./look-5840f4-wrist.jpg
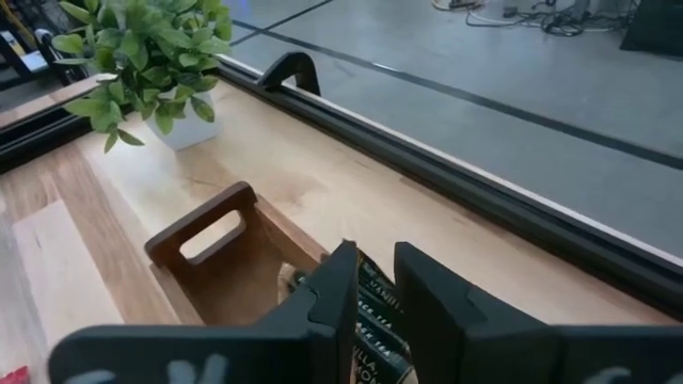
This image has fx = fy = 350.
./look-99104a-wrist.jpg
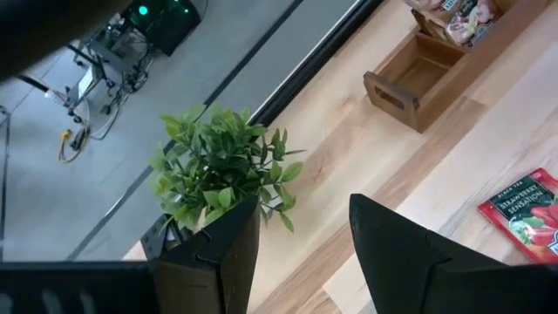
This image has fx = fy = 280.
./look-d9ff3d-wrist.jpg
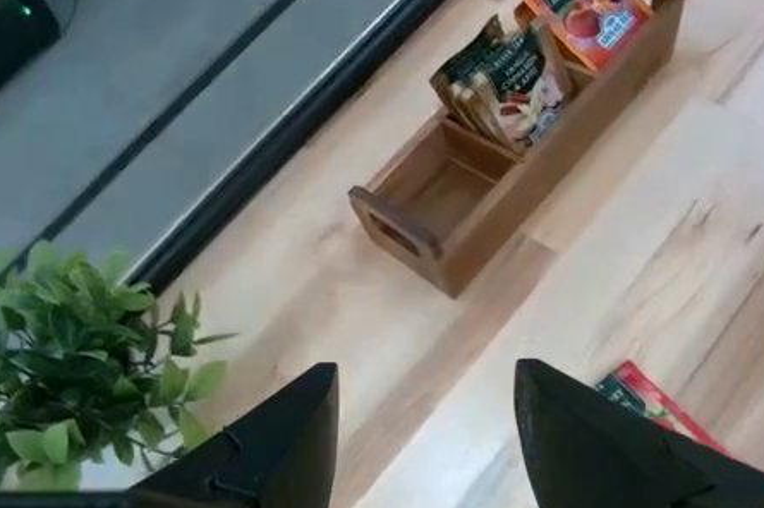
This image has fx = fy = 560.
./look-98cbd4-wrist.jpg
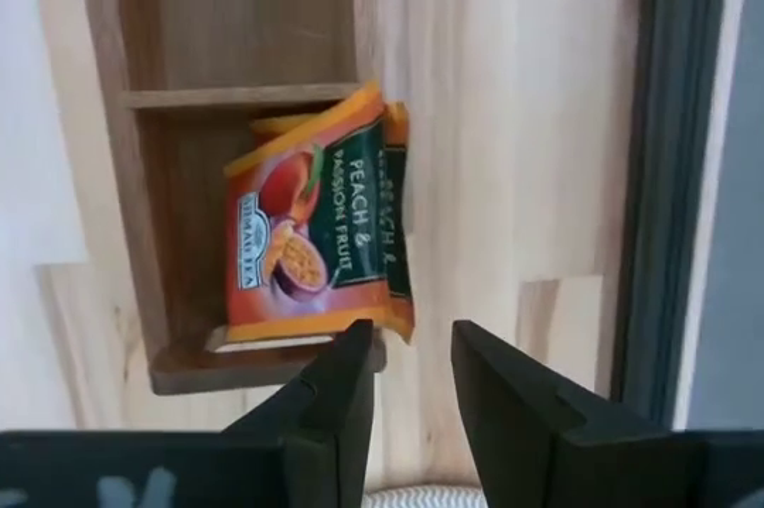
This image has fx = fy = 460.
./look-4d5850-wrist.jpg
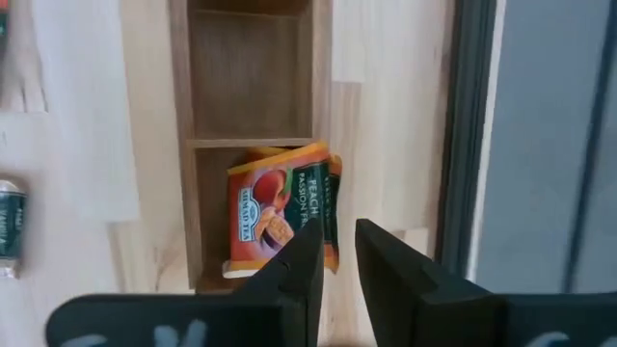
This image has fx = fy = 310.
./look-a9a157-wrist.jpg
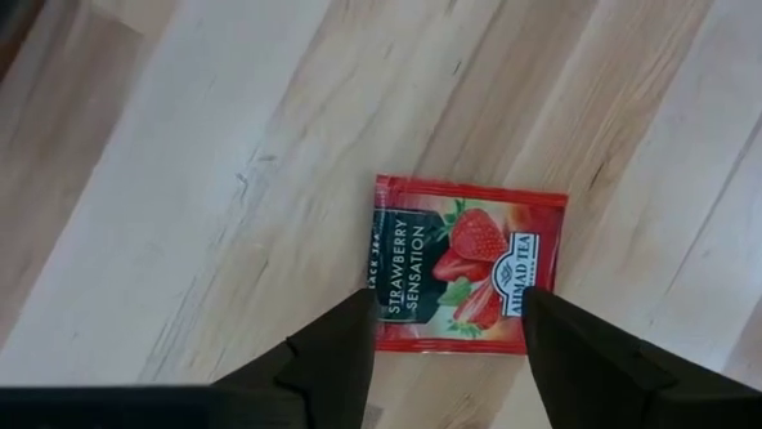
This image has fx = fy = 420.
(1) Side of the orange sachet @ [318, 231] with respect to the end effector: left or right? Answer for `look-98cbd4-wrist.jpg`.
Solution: For the orange sachet @ [318, 231], it's left.
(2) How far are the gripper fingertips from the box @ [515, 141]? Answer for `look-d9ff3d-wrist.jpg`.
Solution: approx 273 millimeters
